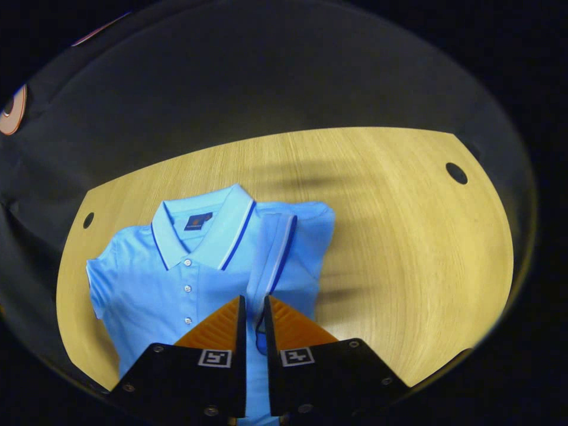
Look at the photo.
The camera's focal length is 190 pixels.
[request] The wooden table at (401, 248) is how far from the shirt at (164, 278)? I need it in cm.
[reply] 29.2
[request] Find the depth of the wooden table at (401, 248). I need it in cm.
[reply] 19.0
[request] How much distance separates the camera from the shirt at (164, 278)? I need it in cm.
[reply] 19.1
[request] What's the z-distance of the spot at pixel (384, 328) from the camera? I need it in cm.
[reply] 14.5
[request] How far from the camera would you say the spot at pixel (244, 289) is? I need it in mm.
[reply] 181
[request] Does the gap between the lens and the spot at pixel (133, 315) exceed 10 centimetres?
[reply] yes
